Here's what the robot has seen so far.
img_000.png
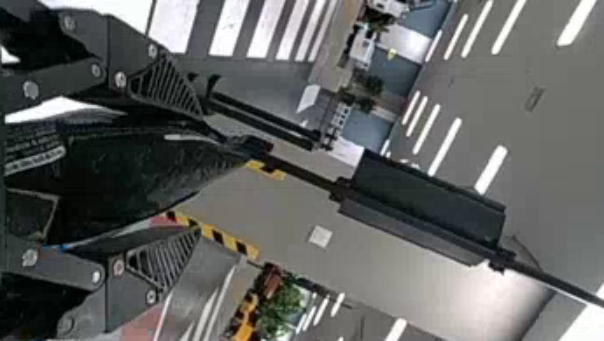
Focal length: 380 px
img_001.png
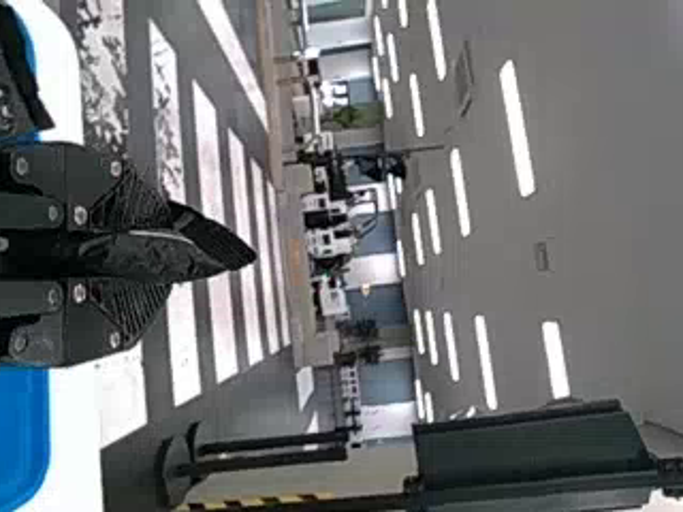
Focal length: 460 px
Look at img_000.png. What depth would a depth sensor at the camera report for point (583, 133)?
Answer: 268 centimeters.
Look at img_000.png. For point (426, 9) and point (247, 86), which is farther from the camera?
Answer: point (426, 9)
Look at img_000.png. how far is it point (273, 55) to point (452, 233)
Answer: That's roughly 279 centimeters.
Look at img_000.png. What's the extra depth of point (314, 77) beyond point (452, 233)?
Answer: by 477 centimeters
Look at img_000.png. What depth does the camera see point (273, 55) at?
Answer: The camera is 380 centimeters from point (273, 55).
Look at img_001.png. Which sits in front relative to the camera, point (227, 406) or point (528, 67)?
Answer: Point (227, 406) sits closer.
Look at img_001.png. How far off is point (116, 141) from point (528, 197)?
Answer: 340 centimeters or so.
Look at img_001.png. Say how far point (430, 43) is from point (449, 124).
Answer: 150 centimeters
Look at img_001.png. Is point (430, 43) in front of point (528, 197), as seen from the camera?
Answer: no
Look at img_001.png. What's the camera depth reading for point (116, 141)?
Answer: Its depth is about 213 centimeters.
